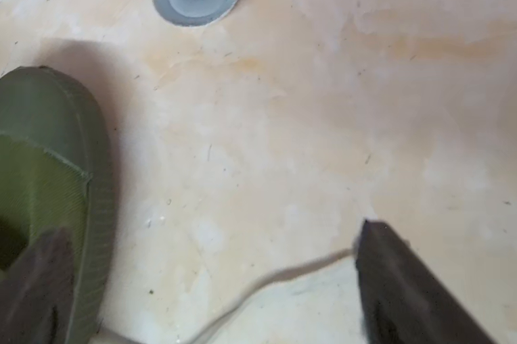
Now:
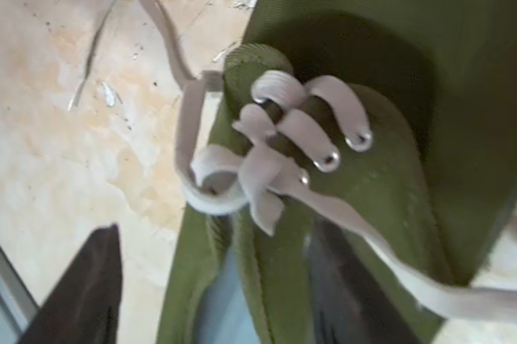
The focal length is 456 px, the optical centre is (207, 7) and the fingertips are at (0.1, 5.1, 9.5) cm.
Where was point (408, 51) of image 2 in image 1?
[15, 234]
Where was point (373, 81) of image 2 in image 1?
out of view
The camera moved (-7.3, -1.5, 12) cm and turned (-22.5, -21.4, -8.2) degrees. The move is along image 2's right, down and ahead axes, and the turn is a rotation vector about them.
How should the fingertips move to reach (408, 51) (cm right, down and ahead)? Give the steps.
Match in image 1: (15, 234)
Lens distortion: small
Corrected for the turn = (15, 234) rotated by (22.5, 21.4, 8.2) degrees = (192, 15)
Shift in x = 192 − 408 = -216 px
Pixels from centre = 192 − 207 = -15 px
Depth = (focal length × move right − pixels from centre × move ahead) ÷ shift = (456 × (-7.3) − (-15) × 12) ÷ (-216) = (-3328.8 − (-180)) ÷ (-216) = -3148.8 ÷ (-216) = 14.6 cm
Right of the camera = (x − centre x) × depth ÷ focal length = (408 − 207) × 14.6 ÷ 456 = 6.4 cm
Down from the camera = (y − centre y) × depth ÷ focal length = (51 − 7) × 14.6 ÷ 456 = 1.4 cm
From the fingertips = (right, down, depth) − fingertips = (6.4, 1.4, 14.6) − (0.1, 5.1, 9.5) = (6.3, -3.7, 5.1) cm
Between the fingers? no
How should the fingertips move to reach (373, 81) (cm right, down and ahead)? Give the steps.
Match in image 1: out of view, so can't triangulate
Depth ≈ 15.4 cm
Right of the camera ≈ 5.6 cm
Down from the camera ≈ 2.3 cm
From the fingertips = (right, down, depth) − fingertips = (5.6, 2.3, 15.4) − (0.1, 5.1, 9.5) = (5.5, -2.8, 5.9) cm
Between the fingers? no
